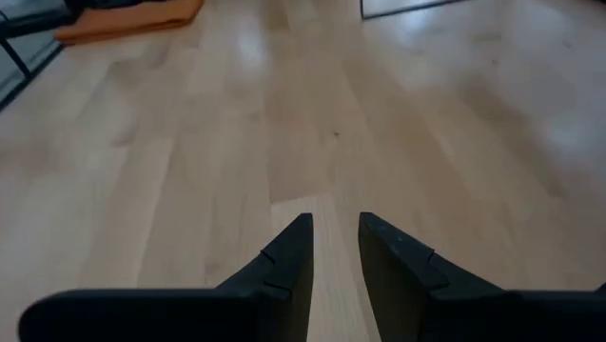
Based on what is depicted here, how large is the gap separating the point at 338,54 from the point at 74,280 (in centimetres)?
31.8

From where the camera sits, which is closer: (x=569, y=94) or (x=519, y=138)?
(x=519, y=138)

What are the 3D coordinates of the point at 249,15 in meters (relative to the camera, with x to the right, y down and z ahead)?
(-0.085, -0.246, 0.490)

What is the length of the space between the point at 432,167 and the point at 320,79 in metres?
0.158

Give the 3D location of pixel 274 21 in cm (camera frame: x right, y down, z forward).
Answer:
(-4.2, -22.1, 45.7)

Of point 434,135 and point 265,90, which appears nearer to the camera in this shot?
point 434,135

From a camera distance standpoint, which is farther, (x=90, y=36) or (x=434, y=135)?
(x=90, y=36)

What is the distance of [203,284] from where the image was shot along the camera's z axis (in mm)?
183

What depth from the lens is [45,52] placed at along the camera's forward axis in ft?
1.675

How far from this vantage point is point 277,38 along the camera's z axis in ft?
1.352

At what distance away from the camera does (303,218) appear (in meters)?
0.098

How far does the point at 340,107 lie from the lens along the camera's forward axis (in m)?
0.284

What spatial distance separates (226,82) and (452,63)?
0.240 m

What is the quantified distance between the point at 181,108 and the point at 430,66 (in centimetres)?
26.0

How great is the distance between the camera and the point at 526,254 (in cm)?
16.5

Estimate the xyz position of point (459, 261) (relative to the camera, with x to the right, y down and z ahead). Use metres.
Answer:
(0.087, 0.050, 0.169)

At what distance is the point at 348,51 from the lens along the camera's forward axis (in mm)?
356

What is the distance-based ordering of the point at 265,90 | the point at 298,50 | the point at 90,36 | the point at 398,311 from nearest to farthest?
the point at 398,311, the point at 265,90, the point at 298,50, the point at 90,36

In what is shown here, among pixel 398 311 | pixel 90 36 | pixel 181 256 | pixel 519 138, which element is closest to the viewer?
pixel 398 311

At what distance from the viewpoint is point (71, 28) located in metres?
0.540

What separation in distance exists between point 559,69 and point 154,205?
36.5 centimetres

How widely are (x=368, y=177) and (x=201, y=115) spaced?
18.4cm

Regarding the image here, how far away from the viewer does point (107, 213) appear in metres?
0.235
